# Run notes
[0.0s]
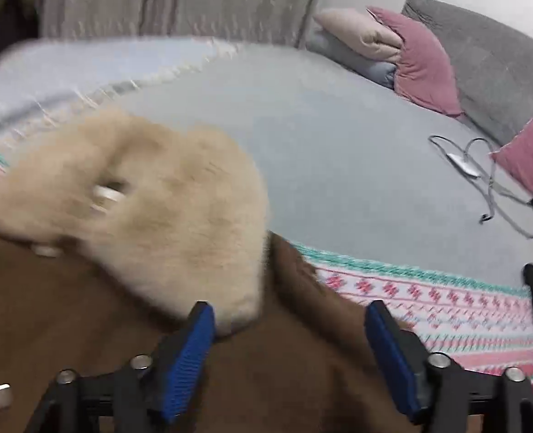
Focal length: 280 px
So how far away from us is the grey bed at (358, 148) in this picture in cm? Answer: 45.2 cm.
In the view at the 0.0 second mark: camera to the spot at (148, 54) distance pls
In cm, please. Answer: Its depth is about 64.1 cm.
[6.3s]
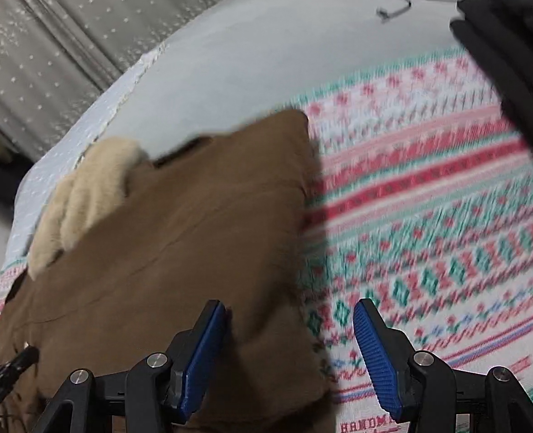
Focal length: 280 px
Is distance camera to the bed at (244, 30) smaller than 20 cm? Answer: No.
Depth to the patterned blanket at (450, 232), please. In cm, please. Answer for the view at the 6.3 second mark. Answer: 13.9 cm or so.
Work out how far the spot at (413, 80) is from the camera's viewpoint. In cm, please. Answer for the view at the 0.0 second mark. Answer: Estimated at 102.7 cm.
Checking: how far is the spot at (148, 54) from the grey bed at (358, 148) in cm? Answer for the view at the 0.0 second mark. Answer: The distance is about 62.5 cm.
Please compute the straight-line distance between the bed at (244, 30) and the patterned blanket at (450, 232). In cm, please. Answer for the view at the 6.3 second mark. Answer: It comes to 61.8 cm.
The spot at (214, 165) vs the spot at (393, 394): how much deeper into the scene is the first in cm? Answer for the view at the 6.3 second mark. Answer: My estimate is 13.8 cm.
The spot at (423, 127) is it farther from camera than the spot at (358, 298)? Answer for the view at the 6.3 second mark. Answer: Yes.
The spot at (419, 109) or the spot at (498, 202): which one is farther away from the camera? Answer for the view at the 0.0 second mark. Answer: I'd go with the spot at (419, 109).
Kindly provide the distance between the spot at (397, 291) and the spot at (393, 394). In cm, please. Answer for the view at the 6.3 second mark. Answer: Just about 8.7 cm.
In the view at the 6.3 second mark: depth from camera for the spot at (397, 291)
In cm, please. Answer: Its depth is about 13.8 cm.
